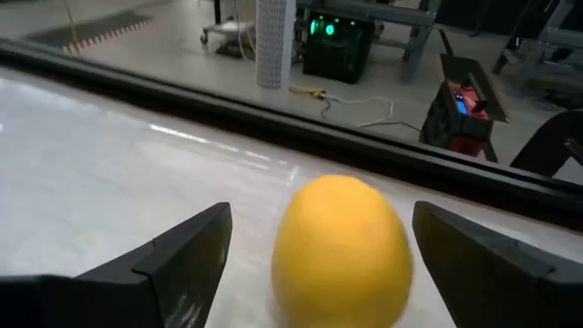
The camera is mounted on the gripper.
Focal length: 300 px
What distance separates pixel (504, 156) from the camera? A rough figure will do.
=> The depth is 179 cm.
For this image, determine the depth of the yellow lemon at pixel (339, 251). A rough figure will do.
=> Close to 10 cm.
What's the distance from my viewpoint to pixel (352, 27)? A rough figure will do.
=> 232 cm.
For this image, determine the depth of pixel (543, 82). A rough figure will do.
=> Roughly 262 cm.
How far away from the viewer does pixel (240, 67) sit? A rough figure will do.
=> Around 258 cm.
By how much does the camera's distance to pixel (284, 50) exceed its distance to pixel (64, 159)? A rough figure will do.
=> Close to 115 cm.
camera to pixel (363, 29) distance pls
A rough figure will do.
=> The depth is 228 cm.
